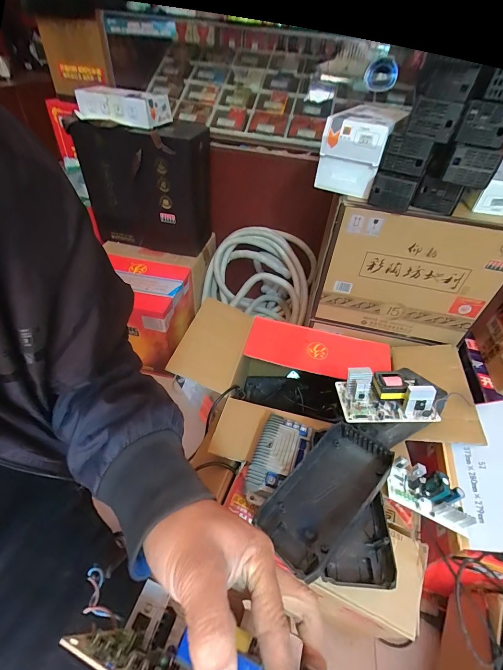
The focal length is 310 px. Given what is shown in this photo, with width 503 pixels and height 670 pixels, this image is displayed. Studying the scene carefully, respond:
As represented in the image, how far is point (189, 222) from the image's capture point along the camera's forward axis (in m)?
0.987

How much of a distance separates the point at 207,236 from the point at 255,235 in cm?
17.5

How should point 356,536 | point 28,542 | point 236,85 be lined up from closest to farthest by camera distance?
point 28,542, point 356,536, point 236,85

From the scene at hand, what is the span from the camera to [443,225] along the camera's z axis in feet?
2.019

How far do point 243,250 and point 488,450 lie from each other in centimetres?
85.0

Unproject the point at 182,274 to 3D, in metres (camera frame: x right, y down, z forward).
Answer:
(-0.224, -0.196, 1.012)

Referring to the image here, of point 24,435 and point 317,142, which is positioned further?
point 317,142

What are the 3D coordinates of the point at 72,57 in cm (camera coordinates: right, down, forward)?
(-49.9, -77.5, 86.7)

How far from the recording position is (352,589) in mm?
435

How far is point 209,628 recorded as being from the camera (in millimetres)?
165

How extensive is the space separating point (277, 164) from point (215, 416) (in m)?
0.780

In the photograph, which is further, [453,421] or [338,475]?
[453,421]

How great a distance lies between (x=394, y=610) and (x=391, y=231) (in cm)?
63.2

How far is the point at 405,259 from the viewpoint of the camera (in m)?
0.678

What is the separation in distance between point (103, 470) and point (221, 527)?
0.110 metres

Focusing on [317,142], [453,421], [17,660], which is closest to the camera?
[17,660]

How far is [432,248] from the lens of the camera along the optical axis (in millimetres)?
649

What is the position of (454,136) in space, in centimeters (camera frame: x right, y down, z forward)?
(35.1, -34.4, 53.7)

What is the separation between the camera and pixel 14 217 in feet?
0.570

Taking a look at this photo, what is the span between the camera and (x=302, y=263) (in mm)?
1137

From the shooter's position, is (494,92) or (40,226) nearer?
(40,226)

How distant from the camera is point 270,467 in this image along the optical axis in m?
0.502

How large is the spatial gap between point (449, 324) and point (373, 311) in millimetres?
180
